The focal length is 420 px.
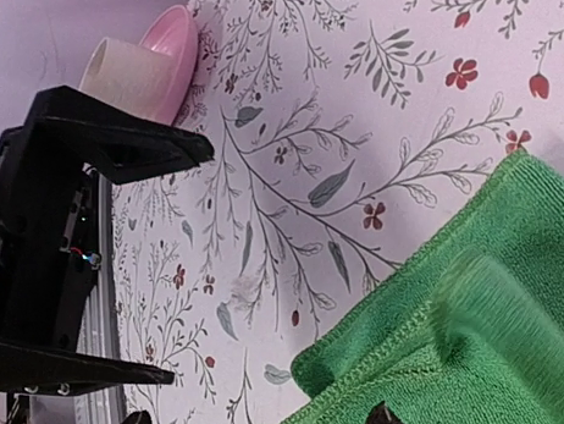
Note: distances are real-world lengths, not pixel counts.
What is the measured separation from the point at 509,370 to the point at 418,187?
90 mm

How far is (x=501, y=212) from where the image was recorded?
13.4 centimetres

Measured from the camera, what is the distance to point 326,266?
210mm

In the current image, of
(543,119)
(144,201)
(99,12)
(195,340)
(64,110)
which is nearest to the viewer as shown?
(543,119)

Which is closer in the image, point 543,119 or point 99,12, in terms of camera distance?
point 543,119

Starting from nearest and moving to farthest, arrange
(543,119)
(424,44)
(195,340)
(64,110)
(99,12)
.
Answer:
(543,119)
(64,110)
(424,44)
(195,340)
(99,12)

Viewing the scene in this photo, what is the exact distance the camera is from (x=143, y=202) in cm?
41.5

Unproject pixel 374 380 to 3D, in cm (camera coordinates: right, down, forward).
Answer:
(3.7, 6.6, 15.2)

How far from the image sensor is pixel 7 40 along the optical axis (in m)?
0.487

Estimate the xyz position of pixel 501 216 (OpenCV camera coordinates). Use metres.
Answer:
(0.078, 0.002, 0.135)

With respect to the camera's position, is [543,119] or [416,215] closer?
[543,119]

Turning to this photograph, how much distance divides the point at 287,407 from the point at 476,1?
0.228 meters

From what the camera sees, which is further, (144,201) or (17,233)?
(144,201)

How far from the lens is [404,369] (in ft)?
0.478

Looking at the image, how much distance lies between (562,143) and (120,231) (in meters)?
0.433

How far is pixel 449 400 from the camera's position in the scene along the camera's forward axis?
0.132m

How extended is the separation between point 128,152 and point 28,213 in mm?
60

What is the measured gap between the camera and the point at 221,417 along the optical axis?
24.1 centimetres

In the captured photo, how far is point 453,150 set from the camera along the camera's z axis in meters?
0.170

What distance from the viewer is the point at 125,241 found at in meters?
0.430

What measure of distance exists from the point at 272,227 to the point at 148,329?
17.4 centimetres

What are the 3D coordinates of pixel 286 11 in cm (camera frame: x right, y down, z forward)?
(0.5, -15.4, 29.7)

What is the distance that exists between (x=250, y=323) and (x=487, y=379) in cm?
15.0
